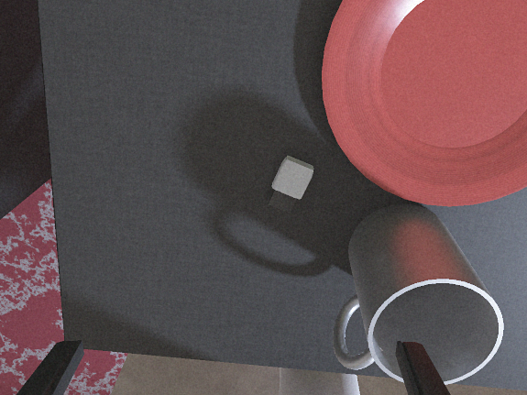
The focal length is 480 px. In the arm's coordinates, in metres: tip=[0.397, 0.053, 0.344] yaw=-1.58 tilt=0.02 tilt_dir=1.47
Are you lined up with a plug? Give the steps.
Plug: pixel (290, 183)
Spot straight below the gripper: (269, 118)
Offset right in the image ≈ 0.016 m
Offset up in the image ≈ -0.050 m
Image right, in the arm's axes = (cos(yaw), sin(yaw)) = (cos(-1.58), sin(-1.58)) = (-0.009, -1.000)
Image up, in the arm's axes = (-sin(yaw), cos(yaw)) = (1.000, -0.009)
Move = offset right × image right + offset up × image up = 0.016 × (-0.009, -1.000) + (-0.050) × (1.000, -0.009) = (-0.050, -0.016) m
Goal = tip + move = (0.397, 0.053) + (-0.050, -0.016) = (0.347, 0.037) m
Length of the move = √((-0.050)² + (-0.016)²) = 0.052 m
Lined up (within 0.02 m)? 0.052 ≥ 0.02, so no
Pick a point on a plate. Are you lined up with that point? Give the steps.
Plate: pixel (469, 71)
Spot straight below the gripper: (269, 118)
Offset right in the image ≈ 0.147 m
Offset up in the image ≈ 0.038 m
Image right, in the arm's axes = (cos(yaw), sin(yaw)) = (cos(-1.58), sin(-1.58)) = (-0.009, -1.000)
Image up, in the arm's axes = (-sin(yaw), cos(yaw)) = (1.000, -0.009)
Move = offset right × image right + offset up × image up = 0.147 × (-0.009, -1.000) + 0.038 × (1.000, -0.009) = (0.037, -0.147) m
Goal = tip + move = (0.397, 0.053) + (0.037, -0.147) = (0.434, -0.094) m
Length of the move = √(0.037² + (-0.147)²) = 0.152 m
Lined up (within 0.02 m)? 0.152 ≥ 0.02, so no
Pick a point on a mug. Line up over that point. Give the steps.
Mug: pixel (421, 313)
Spot straight below the gripper: (269, 118)
Offset right in the image ≈ 0.124 m
Offset up in the image ≈ -0.153 m
Image right, in the arm's axes = (cos(yaw), sin(yaw)) = (cos(-1.58), sin(-1.58)) = (-0.009, -1.000)
Image up, in the arm's axes = (-sin(yaw), cos(yaw)) = (1.000, -0.009)
Move = offset right × image right + offset up × image up = 0.124 × (-0.009, -1.000) + (-0.153) × (1.000, -0.009) = (-0.154, -0.123) m
Goal = tip + move = (0.397, 0.053) + (-0.154, -0.123) = (0.243, -0.070) m
Length of the move = √((-0.154)² + (-0.123)²) = 0.197 m
Lined up before the move (within 0.02 m)? 0.197 ≥ 0.02, so no
